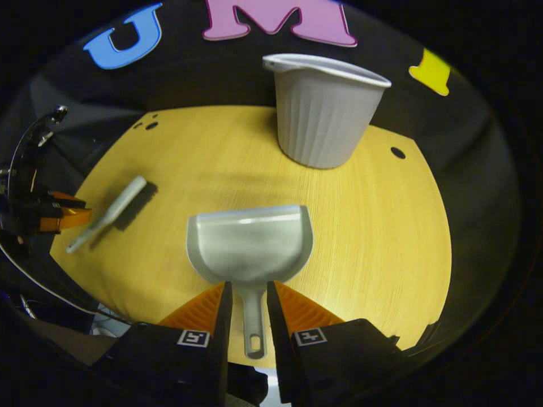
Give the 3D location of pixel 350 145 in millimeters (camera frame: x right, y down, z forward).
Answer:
(151, -122, 302)

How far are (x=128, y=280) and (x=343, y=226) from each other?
432 millimetres

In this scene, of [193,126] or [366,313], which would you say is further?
[193,126]

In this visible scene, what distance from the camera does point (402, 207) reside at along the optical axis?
33.8cm

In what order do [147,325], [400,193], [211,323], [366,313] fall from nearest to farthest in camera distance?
1. [147,325]
2. [211,323]
3. [366,313]
4. [400,193]

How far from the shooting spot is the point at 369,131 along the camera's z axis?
1.536ft

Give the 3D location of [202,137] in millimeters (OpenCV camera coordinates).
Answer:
(-177, -202, 424)

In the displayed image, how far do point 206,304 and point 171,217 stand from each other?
0.257 meters

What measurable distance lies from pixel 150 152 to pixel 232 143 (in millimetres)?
238

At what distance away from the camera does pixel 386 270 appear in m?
0.268

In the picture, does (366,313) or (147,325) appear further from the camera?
(366,313)

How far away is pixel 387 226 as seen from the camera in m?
0.314

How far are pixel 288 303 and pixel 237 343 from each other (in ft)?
0.622

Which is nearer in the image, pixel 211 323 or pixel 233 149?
pixel 211 323

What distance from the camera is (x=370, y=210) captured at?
1.085 ft

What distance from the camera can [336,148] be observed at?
30.6 cm

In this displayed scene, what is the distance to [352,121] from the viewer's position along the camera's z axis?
23.8cm

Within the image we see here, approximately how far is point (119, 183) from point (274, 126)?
46.0cm

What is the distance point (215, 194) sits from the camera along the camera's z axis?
13.36 inches

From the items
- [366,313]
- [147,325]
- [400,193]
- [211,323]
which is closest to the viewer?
[147,325]

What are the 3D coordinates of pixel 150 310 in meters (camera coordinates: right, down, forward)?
(-0.209, 0.220, 0.216)

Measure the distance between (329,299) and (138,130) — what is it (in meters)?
0.763

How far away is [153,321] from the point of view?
204mm
